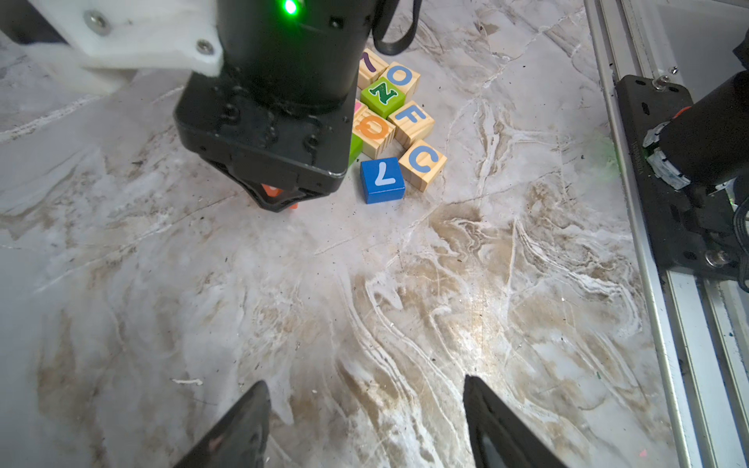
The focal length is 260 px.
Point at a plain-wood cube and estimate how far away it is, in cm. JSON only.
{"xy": [399, 73], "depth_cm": 24.4}
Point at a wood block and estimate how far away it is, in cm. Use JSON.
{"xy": [412, 121], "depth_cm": 22.5}
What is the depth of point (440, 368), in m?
0.173
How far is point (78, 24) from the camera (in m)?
0.098
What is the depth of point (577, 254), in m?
0.209
